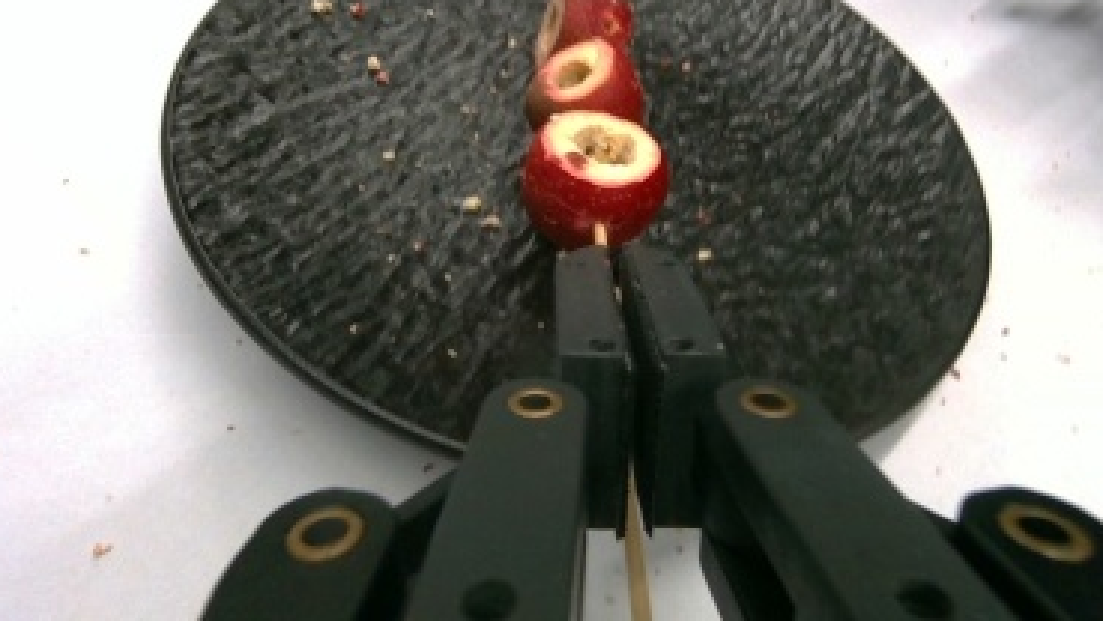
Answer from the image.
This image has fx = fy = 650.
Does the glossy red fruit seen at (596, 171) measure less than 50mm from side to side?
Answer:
yes
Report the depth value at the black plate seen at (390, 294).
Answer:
134mm
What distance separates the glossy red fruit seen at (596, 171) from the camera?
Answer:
117mm
